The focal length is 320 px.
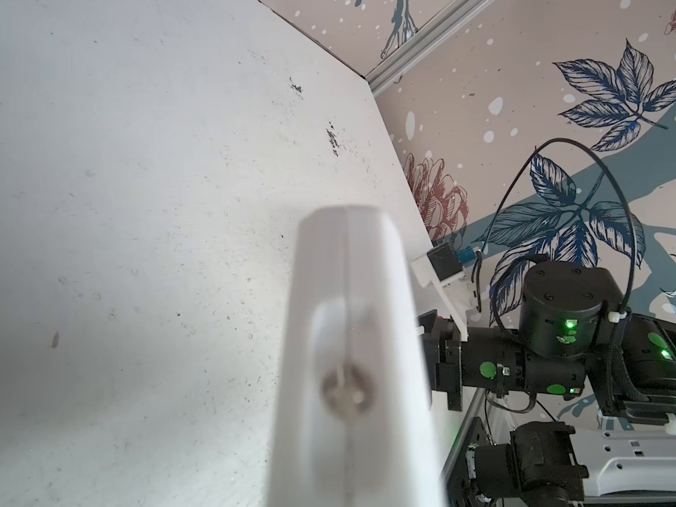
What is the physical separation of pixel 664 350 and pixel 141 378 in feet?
1.34

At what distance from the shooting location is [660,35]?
52.5cm

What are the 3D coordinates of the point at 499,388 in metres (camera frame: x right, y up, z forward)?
(0.156, -0.122, 0.301)

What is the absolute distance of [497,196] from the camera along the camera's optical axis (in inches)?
27.67

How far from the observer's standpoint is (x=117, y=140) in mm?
256

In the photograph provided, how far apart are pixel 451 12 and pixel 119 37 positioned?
27.61 inches

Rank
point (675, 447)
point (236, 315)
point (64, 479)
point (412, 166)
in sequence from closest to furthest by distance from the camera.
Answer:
point (64, 479) → point (236, 315) → point (675, 447) → point (412, 166)

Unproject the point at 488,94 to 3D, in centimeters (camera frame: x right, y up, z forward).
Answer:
(33.7, 33.2, 69.7)

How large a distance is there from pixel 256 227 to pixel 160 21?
0.22m

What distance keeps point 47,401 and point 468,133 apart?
0.79 m

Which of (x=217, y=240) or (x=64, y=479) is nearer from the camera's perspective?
(x=64, y=479)

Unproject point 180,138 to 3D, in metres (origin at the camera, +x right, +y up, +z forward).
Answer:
(-0.142, 0.098, 0.301)

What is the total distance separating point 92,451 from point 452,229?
73.8 cm

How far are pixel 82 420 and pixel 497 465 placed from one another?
49.0 centimetres

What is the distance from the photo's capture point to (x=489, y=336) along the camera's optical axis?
0.31m

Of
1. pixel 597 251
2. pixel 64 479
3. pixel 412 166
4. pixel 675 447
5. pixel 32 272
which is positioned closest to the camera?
pixel 64 479

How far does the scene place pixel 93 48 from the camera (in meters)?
0.27

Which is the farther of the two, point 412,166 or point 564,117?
point 412,166

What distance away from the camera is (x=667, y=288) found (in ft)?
1.80

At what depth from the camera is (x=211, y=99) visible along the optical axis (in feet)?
1.16

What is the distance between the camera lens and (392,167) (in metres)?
0.72

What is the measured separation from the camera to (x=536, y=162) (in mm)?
652
